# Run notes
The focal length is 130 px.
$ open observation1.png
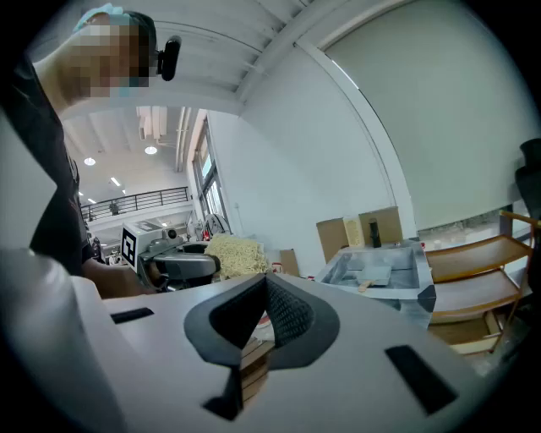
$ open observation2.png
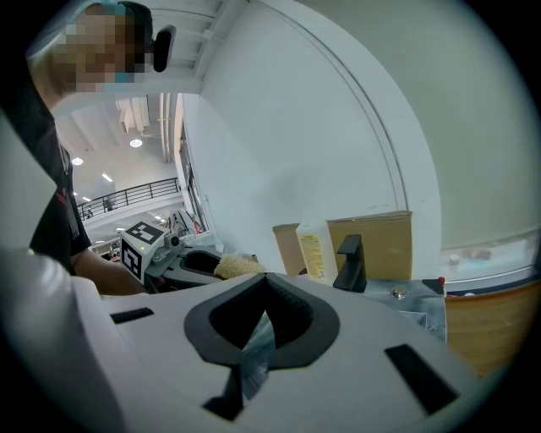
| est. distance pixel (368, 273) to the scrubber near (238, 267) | 0.44 m. |
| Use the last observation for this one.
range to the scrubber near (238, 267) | 0.18 m. |
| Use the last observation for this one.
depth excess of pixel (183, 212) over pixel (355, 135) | 1.17 m. |
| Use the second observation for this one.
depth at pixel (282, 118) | 0.51 m. |
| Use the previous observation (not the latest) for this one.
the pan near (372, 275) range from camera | 0.58 m. |
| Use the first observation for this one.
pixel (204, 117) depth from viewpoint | 3.72 m. |
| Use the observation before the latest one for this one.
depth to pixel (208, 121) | 2.80 m. |
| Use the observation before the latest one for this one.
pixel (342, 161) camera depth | 0.82 m. |
